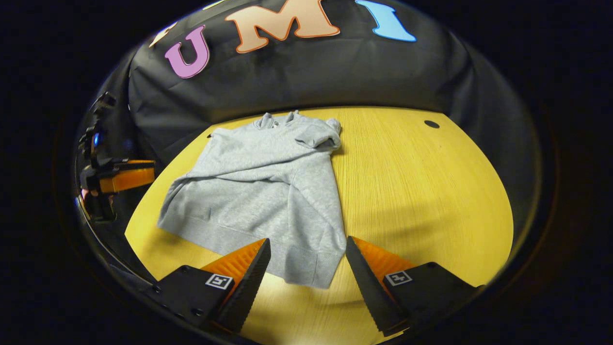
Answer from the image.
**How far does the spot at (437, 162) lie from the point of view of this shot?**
0.235 meters

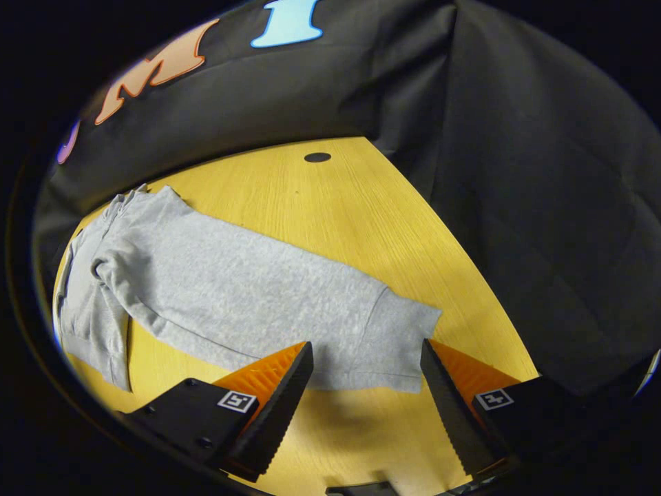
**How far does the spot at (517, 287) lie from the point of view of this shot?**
0.438 meters

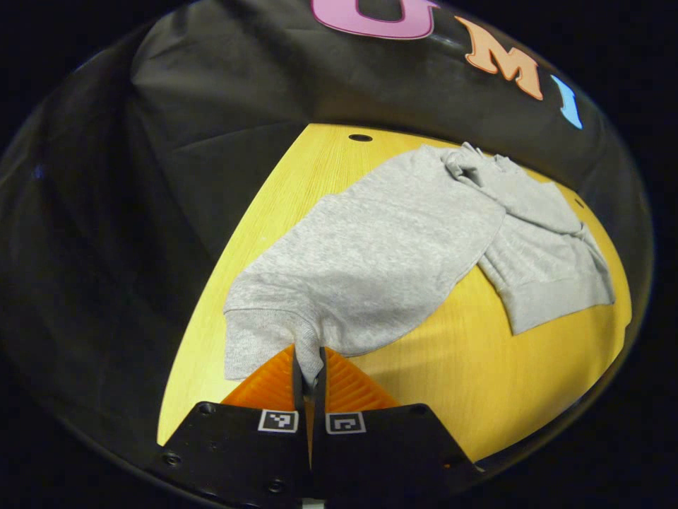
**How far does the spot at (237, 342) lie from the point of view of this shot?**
0.131 meters

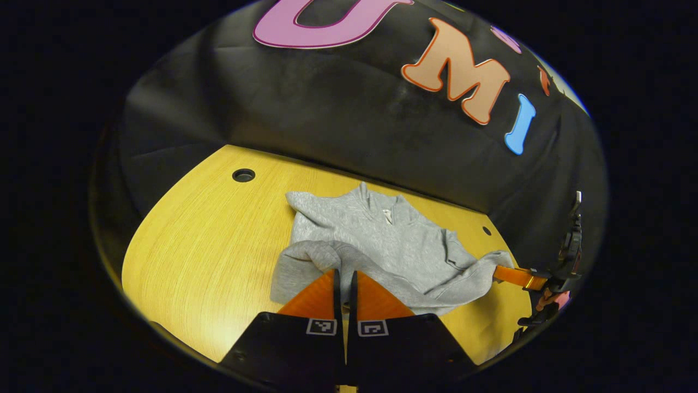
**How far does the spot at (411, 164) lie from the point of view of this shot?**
0.432 meters

